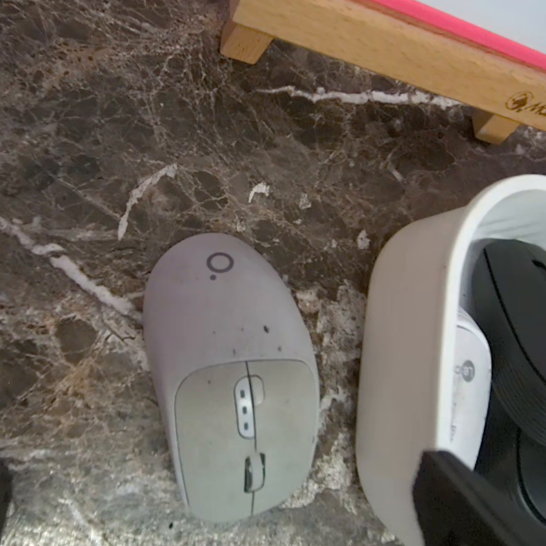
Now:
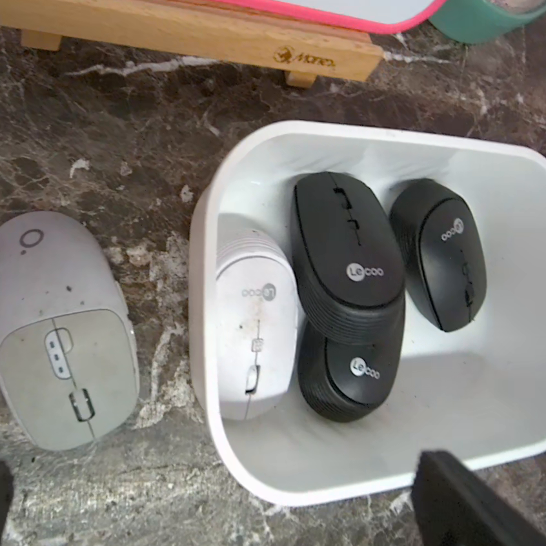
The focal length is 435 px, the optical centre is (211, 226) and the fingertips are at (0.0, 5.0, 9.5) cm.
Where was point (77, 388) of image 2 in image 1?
[256, 451]
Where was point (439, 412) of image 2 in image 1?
out of view
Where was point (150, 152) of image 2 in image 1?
[331, 188]
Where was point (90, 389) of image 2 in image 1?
[268, 455]
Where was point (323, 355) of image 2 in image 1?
[513, 459]
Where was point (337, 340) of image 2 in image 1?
out of view
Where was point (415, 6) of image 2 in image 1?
out of view
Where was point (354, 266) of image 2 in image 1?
out of view
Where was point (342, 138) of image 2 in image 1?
out of view
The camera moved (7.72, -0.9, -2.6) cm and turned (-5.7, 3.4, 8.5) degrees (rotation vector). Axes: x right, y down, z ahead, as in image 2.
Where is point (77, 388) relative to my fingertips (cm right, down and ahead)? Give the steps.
Same point in image 1: (256, 451)
Lens distortion: small
Without the rotation = (256, 451) rotated by (5.7, -3.4, -8.5) degrees = (257, 391)
Disparity in x = 257 − 77 = 180 px
Pixels from centre = 257 − 211 = 46 px
Depth = (focal length × move right − pixels from centre × move ahead) ÷ disparity = (435 × 7.72 − 46 × (-2.6)) ÷ 180 = (3358.2 − (-119.6)) ÷ 180 = 3477.8 ÷ 180 = 19.3 cm
Right of the camera ≈ -5.9 cm
Down from the camera ≈ 6.7 cm
From the fingertips = (right, down, depth) − fingertips = (-5.9, 6.7, 19.3) − (0.0, 5.0, 9.5) = (-5.9, 1.7, 9.8) cm
Is that point where the fingertips would close? no
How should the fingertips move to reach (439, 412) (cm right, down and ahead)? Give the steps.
Same point in image 1: out of view, so can't triangulate
Estimated depth ≈ 28.3 cm
Right of the camera ≈ 14.9 cm
Down from the camera ≈ 11.3 cm
From the fingertips = (right, down, depth) − fingertips = (14.9, 11.3, 28.3) − (0.0, 5.0, 9.5) = (14.9, 6.3, 18.8) cm
Is that point where the fingertips would close? no
